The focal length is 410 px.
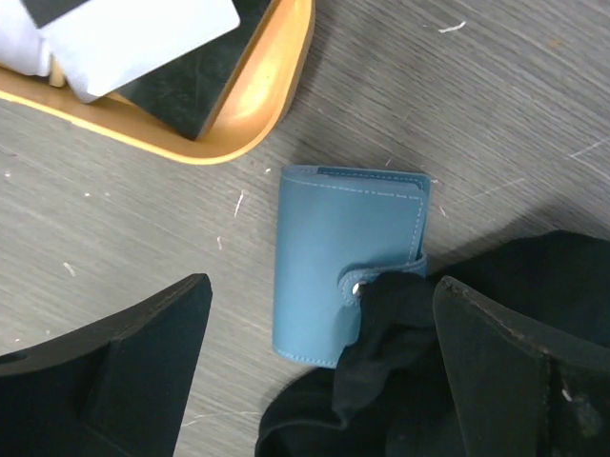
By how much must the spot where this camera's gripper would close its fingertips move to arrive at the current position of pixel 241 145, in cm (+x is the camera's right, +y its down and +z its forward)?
(-3.1, -5.5, 2.6)

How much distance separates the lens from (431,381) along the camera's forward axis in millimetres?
185

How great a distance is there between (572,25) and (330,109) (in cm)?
11.5

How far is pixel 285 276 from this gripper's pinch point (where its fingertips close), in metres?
0.07

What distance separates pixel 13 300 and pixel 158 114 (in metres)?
0.16

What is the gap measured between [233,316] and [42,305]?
0.12 meters

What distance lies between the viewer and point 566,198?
0.671ft

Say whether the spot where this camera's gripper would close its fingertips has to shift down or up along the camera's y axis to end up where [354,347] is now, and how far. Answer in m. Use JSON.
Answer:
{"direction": "down", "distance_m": 0.036}

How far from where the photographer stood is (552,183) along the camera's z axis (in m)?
0.20

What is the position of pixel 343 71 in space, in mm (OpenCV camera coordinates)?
(19, -75, 196)

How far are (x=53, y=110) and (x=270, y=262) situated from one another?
0.405ft

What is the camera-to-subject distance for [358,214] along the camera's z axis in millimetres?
195

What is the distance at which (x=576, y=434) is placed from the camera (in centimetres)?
6.2

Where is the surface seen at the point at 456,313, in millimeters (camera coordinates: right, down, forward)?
(45, 25, 120)

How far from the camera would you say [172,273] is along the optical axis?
0.802ft

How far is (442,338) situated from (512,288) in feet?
0.26

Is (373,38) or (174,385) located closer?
(174,385)

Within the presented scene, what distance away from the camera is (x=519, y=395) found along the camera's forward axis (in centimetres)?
7.9

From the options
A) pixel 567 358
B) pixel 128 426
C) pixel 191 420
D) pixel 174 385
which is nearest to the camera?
pixel 567 358

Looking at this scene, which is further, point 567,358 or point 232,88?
point 232,88

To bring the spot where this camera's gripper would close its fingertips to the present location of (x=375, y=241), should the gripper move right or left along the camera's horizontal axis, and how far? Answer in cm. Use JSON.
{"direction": "right", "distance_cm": 2.9}

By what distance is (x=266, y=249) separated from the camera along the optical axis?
0.23 meters

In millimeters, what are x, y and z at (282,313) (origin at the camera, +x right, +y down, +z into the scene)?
(-12, 46, 222)

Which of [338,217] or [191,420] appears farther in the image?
[191,420]

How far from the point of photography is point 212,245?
0.23 m

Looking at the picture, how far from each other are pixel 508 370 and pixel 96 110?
19.3 cm

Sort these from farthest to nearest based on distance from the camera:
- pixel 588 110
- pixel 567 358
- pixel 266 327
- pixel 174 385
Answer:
pixel 266 327, pixel 588 110, pixel 174 385, pixel 567 358
